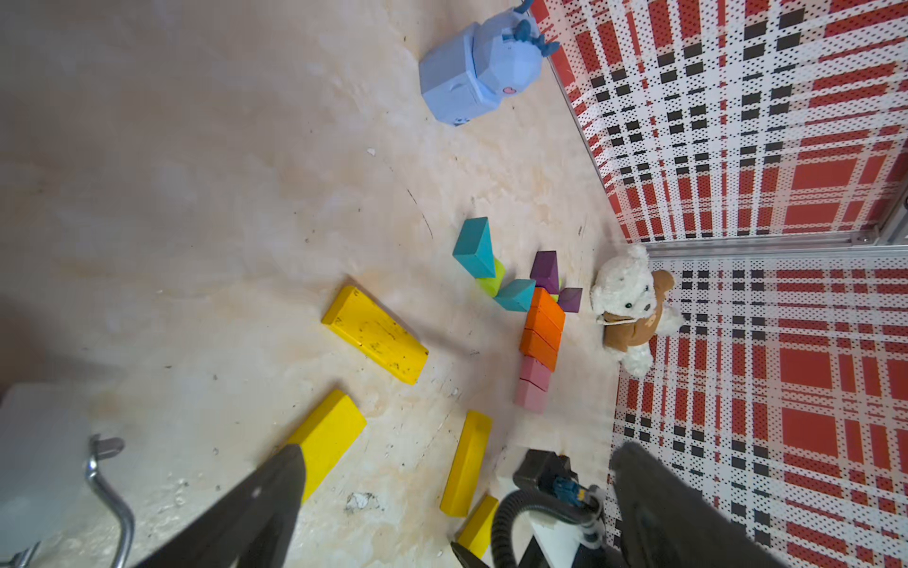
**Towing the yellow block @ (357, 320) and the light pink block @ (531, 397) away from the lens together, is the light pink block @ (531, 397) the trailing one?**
No.

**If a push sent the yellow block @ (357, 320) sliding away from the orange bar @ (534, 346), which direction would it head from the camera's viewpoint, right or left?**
Left.

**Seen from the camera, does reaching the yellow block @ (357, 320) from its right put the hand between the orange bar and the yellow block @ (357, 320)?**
Yes.

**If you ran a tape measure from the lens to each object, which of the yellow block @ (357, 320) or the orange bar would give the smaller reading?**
The yellow block.

